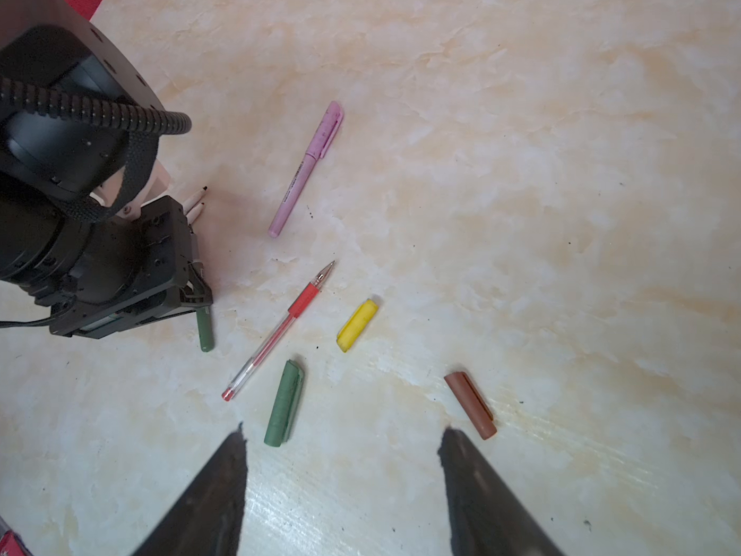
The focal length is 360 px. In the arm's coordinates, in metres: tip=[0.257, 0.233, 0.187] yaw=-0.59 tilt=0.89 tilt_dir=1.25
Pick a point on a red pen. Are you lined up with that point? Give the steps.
Red pen: pixel (280, 329)
Going straight down, the gripper lands at: (418, 418)
Gap right in the image: about -0.107 m
Gap up in the image: about 0.063 m
Image right, in the arm's axes = (cos(yaw), sin(yaw)) = (cos(-0.59), sin(-0.59)) = (0.831, -0.556)
Image up, in the arm's axes = (-sin(yaw), cos(yaw)) = (0.556, 0.831)
Move = gap right * image right + gap up * image up = -0.107 * (0.831, -0.556) + 0.063 * (0.556, 0.831) = (-0.054, 0.112) m
New position = tip + move = (0.257, 0.233) + (-0.054, 0.112) = (0.203, 0.345) m
Distance to move = sqrt((-0.054)^2 + 0.112^2) = 0.124 m
Lined up (within 0.02 m)? 0.124 >= 0.02, so no
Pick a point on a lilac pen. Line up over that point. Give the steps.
Lilac pen: pixel (307, 169)
Going straight down, the gripper lands at: (418, 418)
Gap right in the image: about -0.086 m
Gap up in the image: about 0.201 m
Image right, in the arm's axes = (cos(yaw), sin(yaw)) = (cos(-0.59), sin(-0.59)) = (0.831, -0.556)
Image up, in the arm's axes = (-sin(yaw), cos(yaw)) = (0.556, 0.831)
Move = gap right * image right + gap up * image up = -0.086 * (0.831, -0.556) + 0.201 * (0.556, 0.831) = (0.040, 0.215) m
New position = tip + move = (0.257, 0.233) + (0.040, 0.215) = (0.297, 0.448) m
Distance to move = sqrt(0.040^2 + 0.215^2) = 0.219 m
Lined up already (within 0.02 m)? 0.219 >= 0.02, so no
